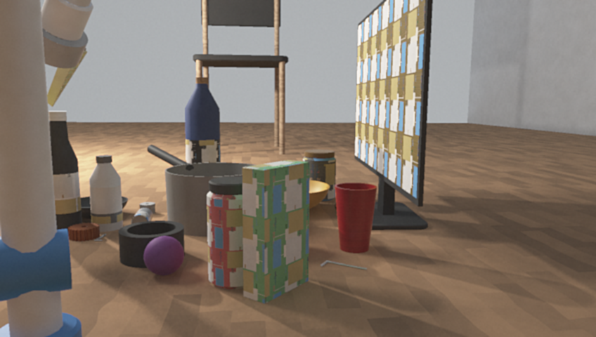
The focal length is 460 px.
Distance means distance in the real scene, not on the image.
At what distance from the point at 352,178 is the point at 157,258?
963mm

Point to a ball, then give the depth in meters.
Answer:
(164, 255), 0.649 meters

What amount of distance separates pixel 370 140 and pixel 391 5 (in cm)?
32.0

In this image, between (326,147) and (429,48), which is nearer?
(429,48)

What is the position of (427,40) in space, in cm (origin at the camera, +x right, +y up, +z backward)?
(19.2, 19.0, -68.3)

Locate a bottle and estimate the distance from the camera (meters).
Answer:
(64,173), 0.862 meters

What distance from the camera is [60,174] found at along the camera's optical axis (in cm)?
85.9

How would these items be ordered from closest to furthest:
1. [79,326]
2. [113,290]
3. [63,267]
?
[63,267] < [79,326] < [113,290]

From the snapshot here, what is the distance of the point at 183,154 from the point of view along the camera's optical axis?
218.5cm

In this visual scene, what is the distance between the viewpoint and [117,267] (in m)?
0.704

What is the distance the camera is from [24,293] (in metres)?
0.417

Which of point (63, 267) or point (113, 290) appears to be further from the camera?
point (113, 290)

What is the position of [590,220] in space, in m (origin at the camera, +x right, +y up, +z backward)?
(0.642, -0.113, -1.013)

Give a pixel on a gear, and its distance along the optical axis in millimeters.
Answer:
[83, 232], 831 millimeters

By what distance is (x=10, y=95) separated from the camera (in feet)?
1.288

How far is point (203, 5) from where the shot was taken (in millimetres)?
2418

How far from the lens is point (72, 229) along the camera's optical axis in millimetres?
832

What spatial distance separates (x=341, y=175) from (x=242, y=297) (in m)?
1.017

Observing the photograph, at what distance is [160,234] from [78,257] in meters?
0.155

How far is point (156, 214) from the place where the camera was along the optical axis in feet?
3.390
